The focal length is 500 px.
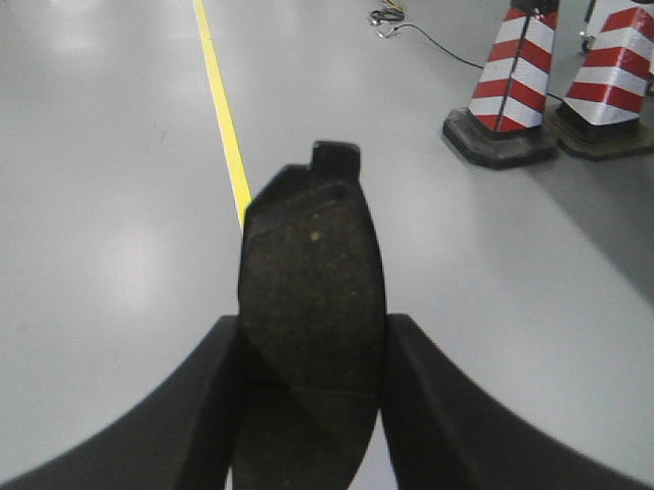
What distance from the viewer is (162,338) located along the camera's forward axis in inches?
51.00

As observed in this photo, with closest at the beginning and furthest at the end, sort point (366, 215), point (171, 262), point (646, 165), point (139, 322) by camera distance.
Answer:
point (366, 215) → point (139, 322) → point (171, 262) → point (646, 165)

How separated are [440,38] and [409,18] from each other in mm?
309

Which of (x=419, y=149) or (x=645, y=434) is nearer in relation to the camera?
(x=645, y=434)

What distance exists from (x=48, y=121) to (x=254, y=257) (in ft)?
7.563

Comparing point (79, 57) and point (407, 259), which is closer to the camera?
point (407, 259)

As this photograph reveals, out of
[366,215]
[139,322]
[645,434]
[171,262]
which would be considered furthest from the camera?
[171,262]

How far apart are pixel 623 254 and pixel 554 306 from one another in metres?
0.338

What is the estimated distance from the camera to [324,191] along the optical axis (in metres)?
0.124

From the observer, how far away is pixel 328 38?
8.968 ft

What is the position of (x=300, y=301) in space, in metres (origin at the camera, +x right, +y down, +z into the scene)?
(-0.003, 0.019, 0.123)

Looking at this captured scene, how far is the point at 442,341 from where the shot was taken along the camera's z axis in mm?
1283

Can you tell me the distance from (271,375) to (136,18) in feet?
10.652

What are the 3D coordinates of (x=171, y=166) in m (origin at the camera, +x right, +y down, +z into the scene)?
(-0.527, -0.210, 1.856)

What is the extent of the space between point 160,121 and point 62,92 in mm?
572

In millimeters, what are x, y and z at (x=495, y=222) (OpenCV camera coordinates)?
(582, -6, 1626)

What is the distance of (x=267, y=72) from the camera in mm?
2428

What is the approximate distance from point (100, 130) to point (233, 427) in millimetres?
2160

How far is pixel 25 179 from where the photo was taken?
1819 millimetres

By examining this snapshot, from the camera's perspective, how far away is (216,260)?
58.83 inches

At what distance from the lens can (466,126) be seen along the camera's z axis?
1940 millimetres

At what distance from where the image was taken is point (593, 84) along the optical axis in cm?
185.4

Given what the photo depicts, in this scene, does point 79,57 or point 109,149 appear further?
point 79,57
